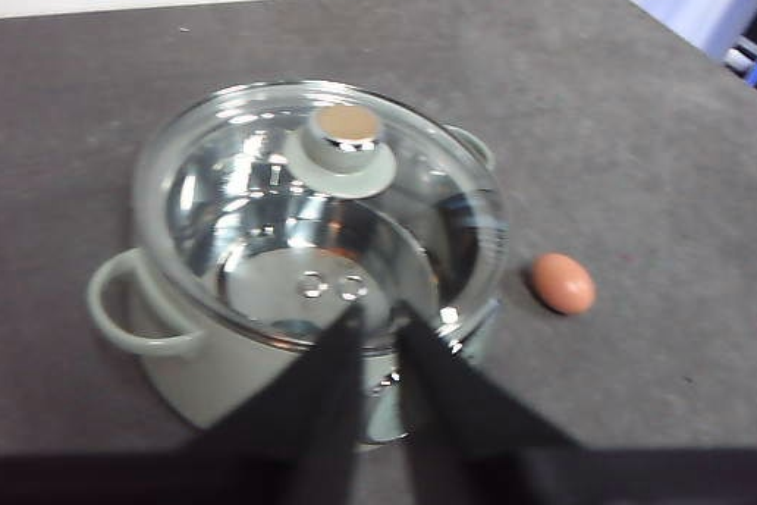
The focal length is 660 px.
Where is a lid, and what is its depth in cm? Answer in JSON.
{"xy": [295, 201], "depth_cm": 51.9}
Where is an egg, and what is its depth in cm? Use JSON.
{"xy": [562, 282], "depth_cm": 56.3}
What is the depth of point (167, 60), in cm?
72.4
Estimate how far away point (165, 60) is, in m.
0.72
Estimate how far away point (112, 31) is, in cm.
74.3
